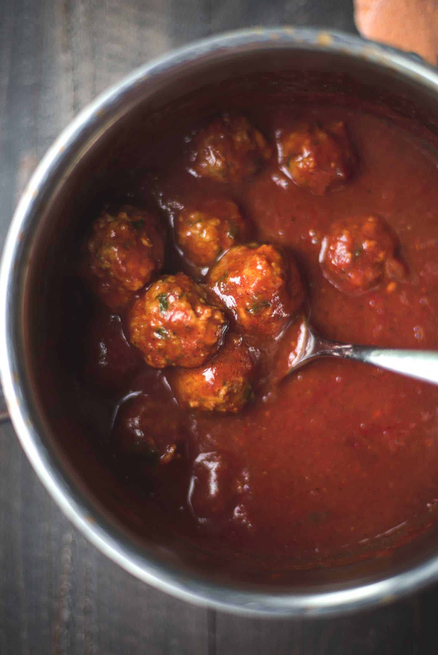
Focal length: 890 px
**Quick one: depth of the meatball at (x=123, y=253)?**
~0.34 m

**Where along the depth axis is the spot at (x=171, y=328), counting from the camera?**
~0.34 m

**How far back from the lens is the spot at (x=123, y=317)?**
~0.36 m

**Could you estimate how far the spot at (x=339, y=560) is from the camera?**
~0.36 m

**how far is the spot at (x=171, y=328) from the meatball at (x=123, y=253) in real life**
~0.03 m

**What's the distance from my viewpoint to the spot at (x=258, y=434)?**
~0.36 m

